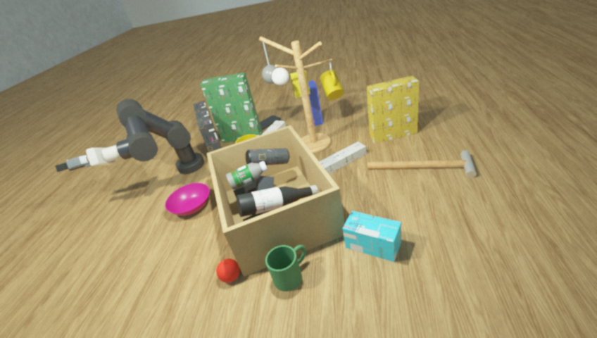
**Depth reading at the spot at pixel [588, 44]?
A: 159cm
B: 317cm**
A: 159cm

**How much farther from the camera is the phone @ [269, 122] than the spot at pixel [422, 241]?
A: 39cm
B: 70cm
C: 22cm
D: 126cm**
B: 70cm

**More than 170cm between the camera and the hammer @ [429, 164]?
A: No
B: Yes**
A: No

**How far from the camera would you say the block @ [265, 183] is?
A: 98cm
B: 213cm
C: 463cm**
A: 98cm

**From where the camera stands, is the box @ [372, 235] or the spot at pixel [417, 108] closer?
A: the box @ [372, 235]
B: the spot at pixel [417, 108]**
A: the box @ [372, 235]

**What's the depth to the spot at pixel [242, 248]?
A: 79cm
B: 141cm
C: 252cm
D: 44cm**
A: 79cm

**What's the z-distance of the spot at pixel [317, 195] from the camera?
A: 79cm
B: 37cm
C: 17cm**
A: 79cm

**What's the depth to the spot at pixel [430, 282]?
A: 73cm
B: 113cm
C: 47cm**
A: 73cm

